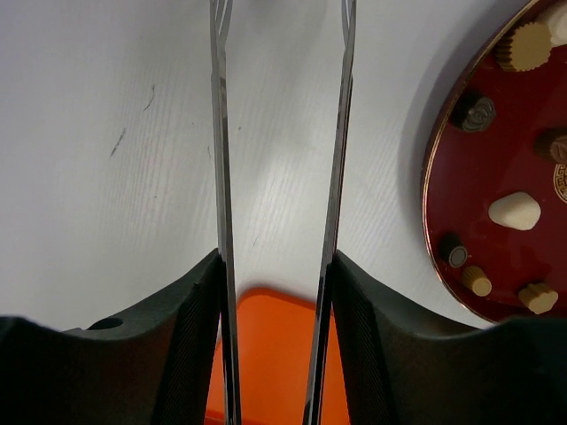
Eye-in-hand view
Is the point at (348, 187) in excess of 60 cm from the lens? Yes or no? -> No
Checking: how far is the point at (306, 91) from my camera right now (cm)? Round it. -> 24 cm
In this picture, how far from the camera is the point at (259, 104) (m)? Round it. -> 0.24 m
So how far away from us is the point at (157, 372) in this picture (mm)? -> 63 mm
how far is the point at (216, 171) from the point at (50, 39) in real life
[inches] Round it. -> 5 in
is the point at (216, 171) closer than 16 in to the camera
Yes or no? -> Yes
